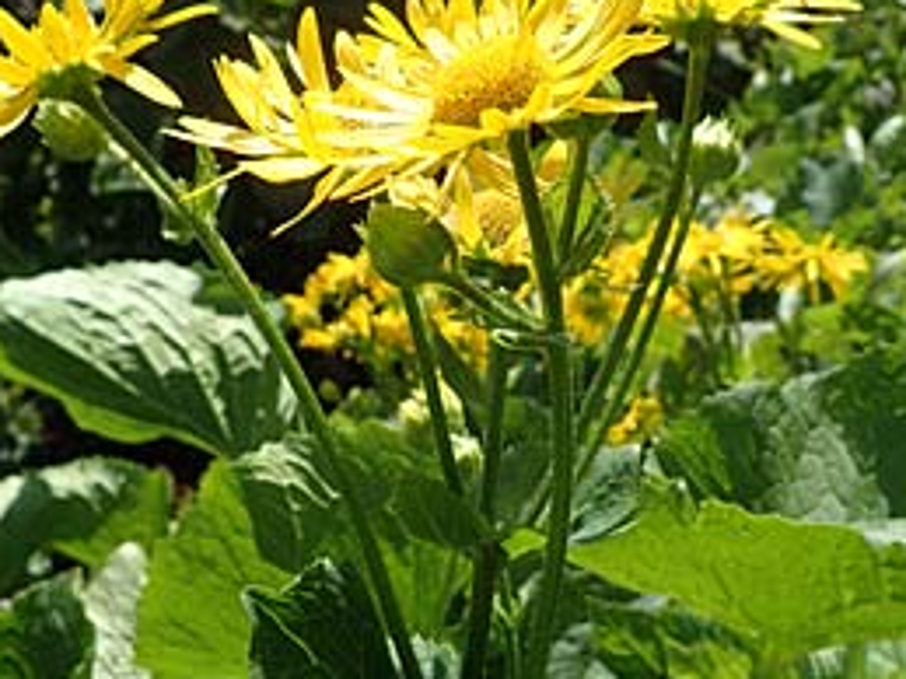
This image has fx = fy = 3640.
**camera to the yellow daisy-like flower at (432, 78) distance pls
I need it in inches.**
That's 20.3 inches.

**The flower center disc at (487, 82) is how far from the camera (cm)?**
50.8 centimetres, roughly.

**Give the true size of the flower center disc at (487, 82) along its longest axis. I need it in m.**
Somewhere around 0.017 metres.

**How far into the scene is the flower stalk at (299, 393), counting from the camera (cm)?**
I'd say 53.9 centimetres.

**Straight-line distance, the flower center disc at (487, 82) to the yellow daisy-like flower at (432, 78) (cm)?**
approx 1.1 centimetres

